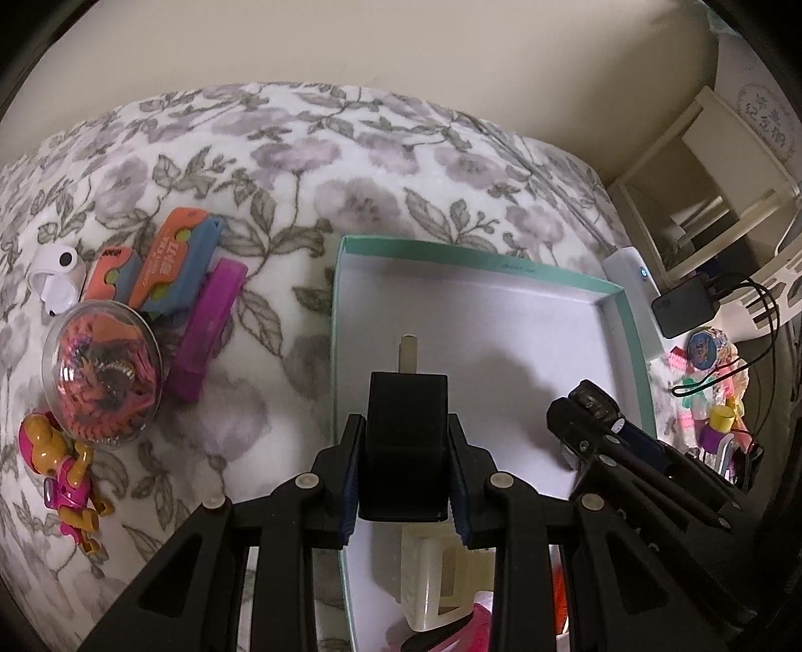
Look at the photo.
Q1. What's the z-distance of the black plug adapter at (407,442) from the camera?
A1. 3.7 inches

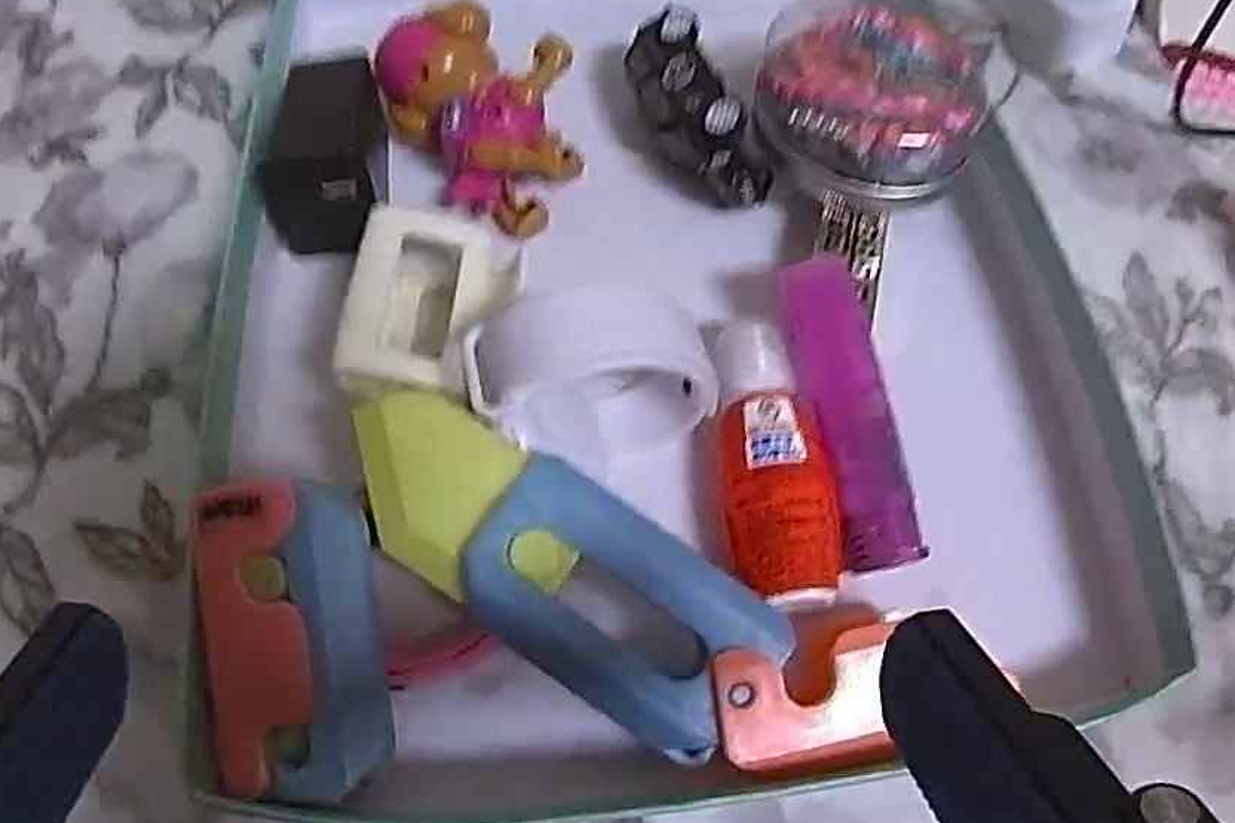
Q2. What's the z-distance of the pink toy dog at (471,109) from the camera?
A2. 10.4 inches

